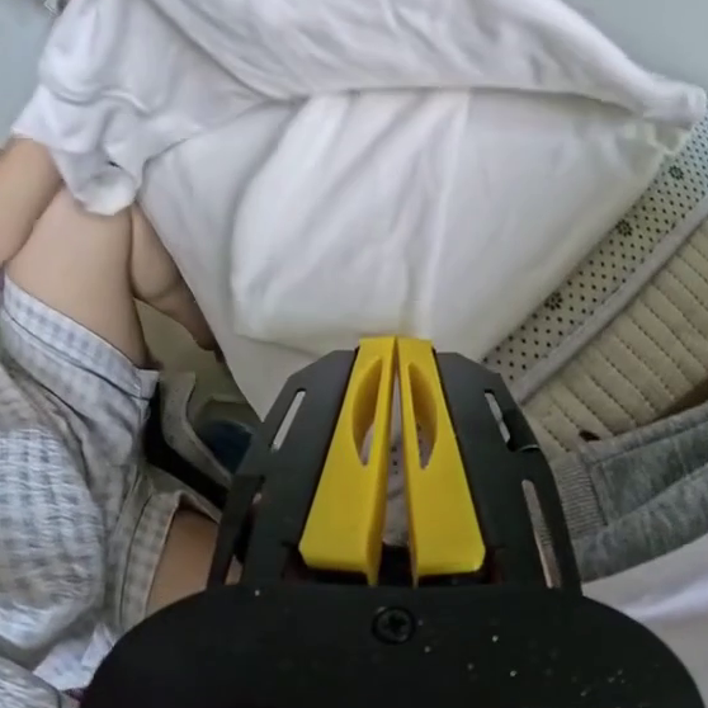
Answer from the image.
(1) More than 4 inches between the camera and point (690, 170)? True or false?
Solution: true
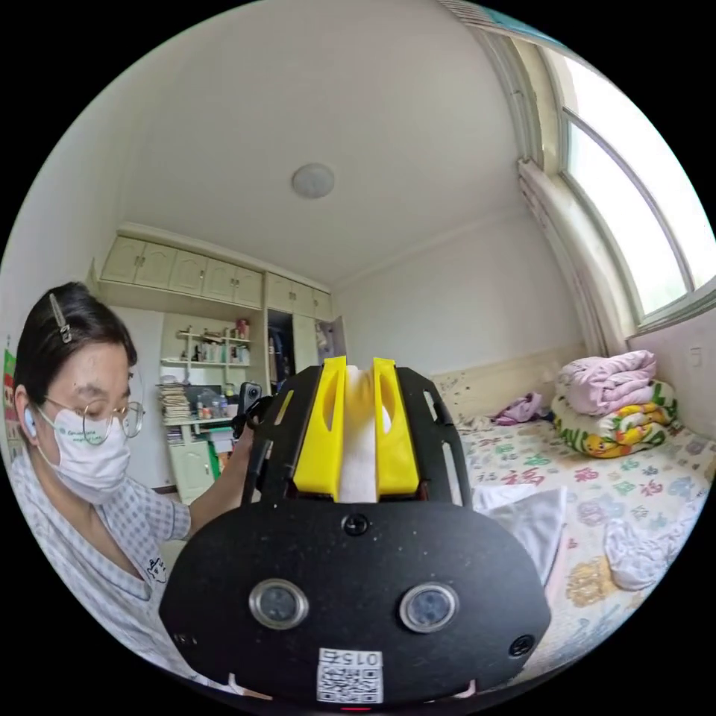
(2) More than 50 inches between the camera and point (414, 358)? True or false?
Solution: true
